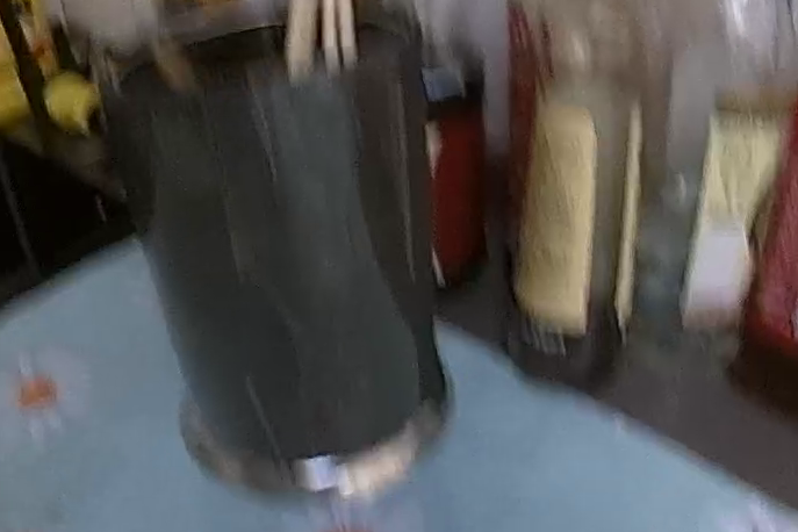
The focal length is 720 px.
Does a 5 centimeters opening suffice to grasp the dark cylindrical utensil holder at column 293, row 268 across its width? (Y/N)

N

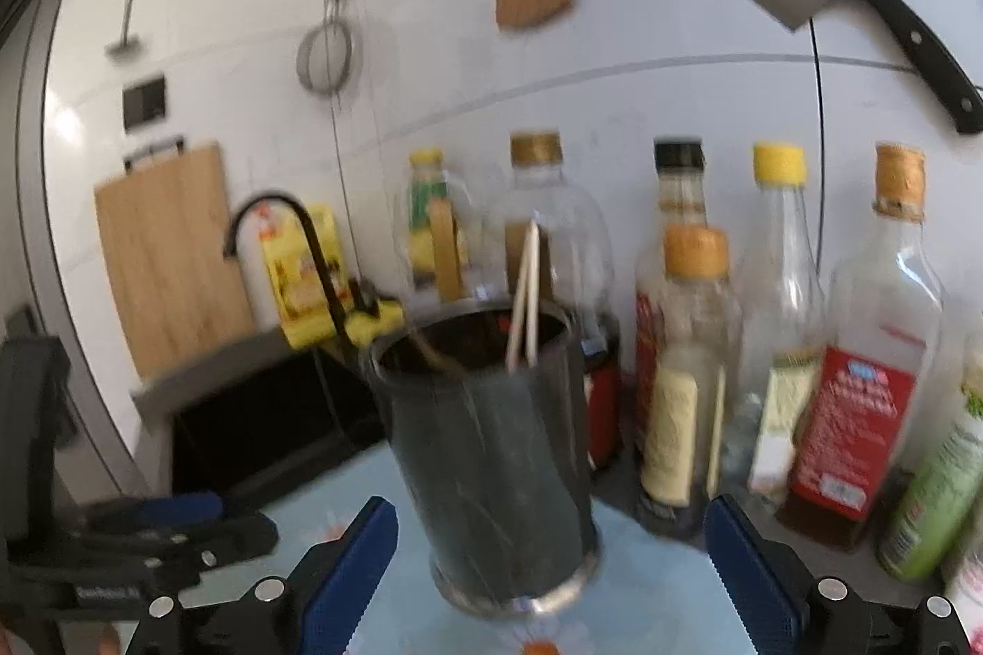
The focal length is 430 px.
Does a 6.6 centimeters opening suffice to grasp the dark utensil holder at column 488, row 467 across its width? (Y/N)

N

